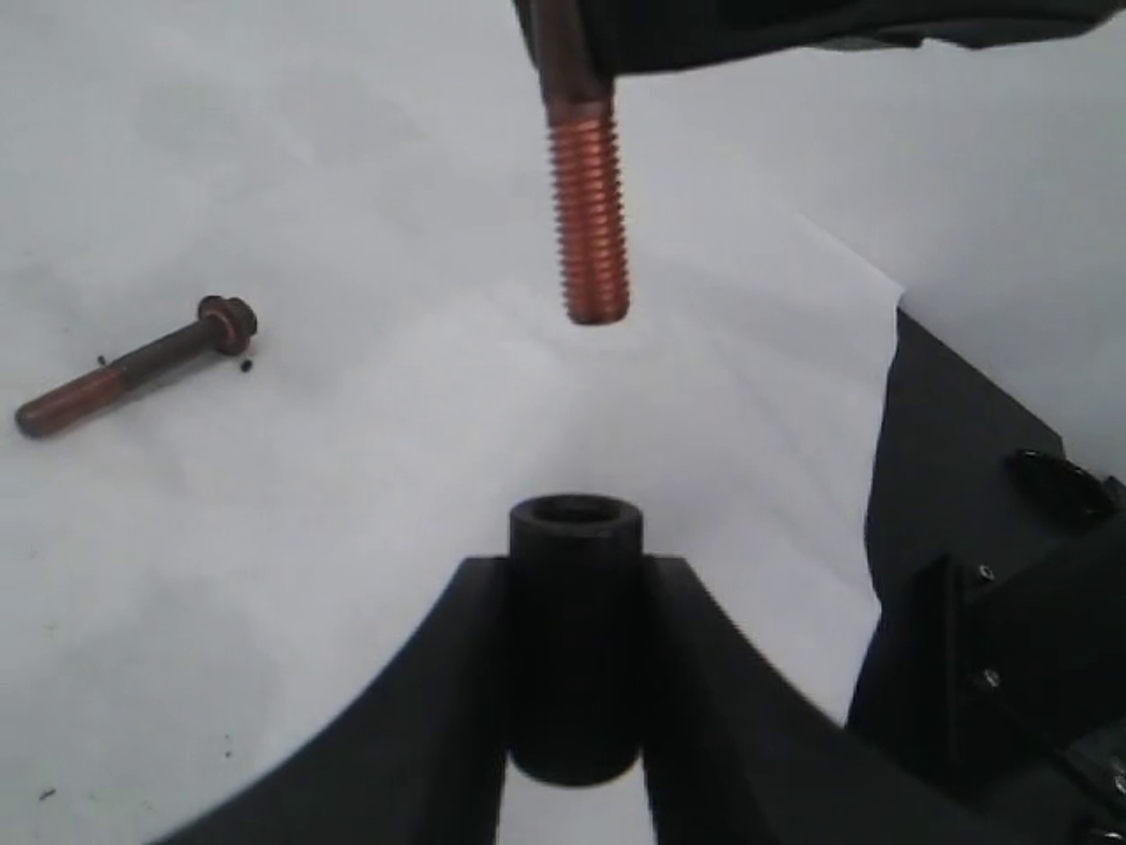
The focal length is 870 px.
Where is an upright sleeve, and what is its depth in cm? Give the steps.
Location: (577, 661)
Endpoints: (575, 495), (575, 786)
Apparent span = 786 - 495 = 291 px
True span ≈ 3.6 cm
Depth = focal length * true span / apparent span = 870 * 3.6 / 291 = 10.8 cm
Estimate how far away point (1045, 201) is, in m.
0.59
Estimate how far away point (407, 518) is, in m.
0.27
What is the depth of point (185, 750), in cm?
19.5
